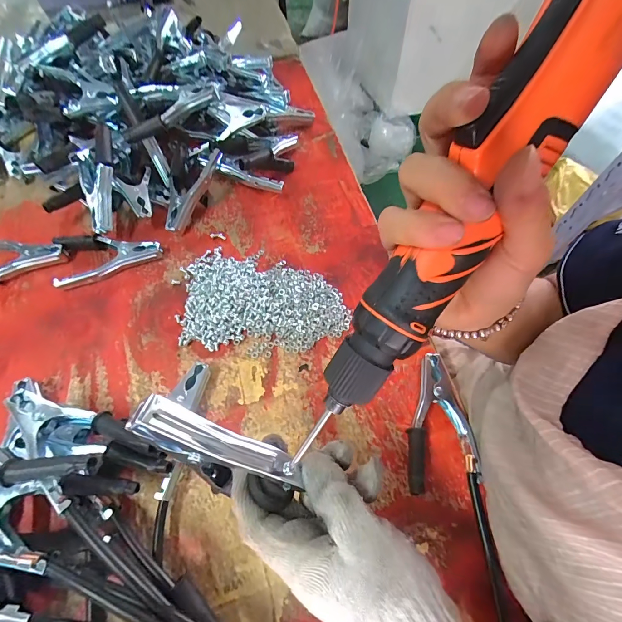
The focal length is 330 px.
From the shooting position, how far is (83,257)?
1.571ft

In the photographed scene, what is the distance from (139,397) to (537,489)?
390 mm

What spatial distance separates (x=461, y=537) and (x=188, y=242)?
0.491 meters

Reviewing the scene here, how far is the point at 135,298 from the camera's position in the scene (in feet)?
1.464

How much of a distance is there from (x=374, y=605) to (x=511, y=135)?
0.229 metres

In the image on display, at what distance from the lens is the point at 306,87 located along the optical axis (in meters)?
0.681

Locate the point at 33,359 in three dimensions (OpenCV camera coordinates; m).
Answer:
(-0.341, 0.060, 0.411)

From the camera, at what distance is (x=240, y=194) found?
1.756 feet

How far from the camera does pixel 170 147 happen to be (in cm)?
57.1

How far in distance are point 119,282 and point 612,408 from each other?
1.728 ft

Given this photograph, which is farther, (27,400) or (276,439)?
(27,400)

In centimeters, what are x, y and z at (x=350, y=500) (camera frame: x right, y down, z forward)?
(2.4, 11.6, 20.1)

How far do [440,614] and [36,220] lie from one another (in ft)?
2.225

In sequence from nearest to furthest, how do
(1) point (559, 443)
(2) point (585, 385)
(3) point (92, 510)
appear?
(1) point (559, 443), (2) point (585, 385), (3) point (92, 510)

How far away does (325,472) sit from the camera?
0.213m

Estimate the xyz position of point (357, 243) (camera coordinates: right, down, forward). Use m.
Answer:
(0.069, -0.099, 0.485)

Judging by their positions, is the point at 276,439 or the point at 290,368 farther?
the point at 290,368

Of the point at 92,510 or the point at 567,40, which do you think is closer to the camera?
the point at 567,40

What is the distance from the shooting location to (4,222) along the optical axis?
0.527 m

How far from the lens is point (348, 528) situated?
0.621ft

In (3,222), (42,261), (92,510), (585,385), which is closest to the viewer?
(585,385)

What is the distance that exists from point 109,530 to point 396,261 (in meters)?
0.352

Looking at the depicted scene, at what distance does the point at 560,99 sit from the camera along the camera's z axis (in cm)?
12.7
